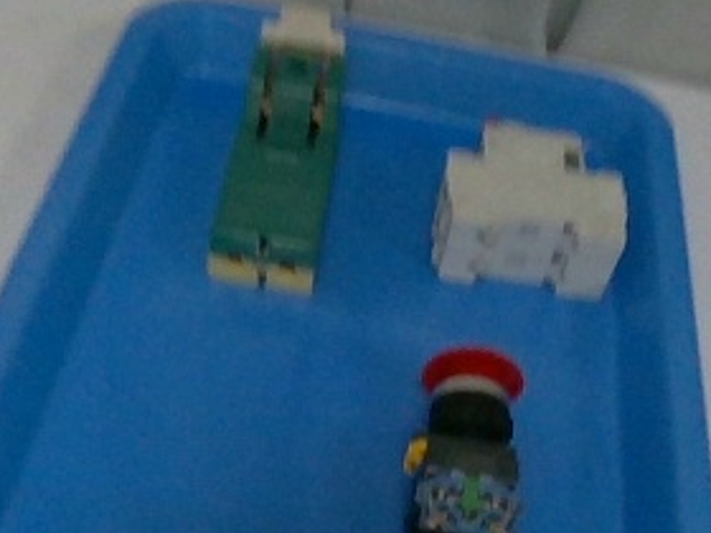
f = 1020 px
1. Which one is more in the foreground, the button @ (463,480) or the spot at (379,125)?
The button @ (463,480).
